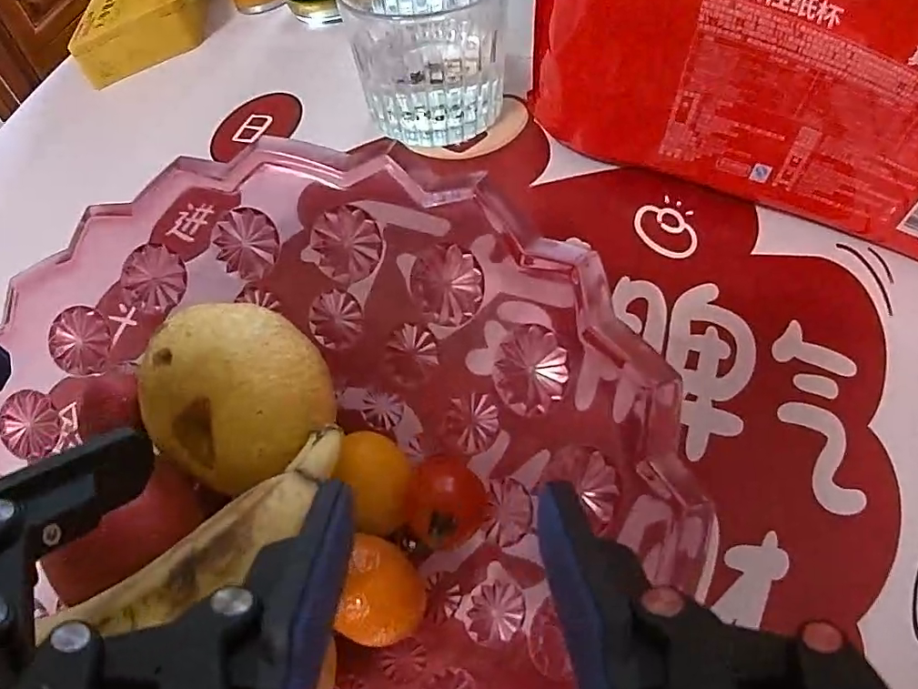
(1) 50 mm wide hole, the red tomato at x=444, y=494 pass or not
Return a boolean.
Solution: True
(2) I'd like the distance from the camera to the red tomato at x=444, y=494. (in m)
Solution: Depth: 0.168 m.
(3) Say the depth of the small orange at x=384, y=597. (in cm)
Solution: 15.7 cm from the camera.
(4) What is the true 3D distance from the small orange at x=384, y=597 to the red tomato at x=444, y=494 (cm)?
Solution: Best guess: 3.7 cm.
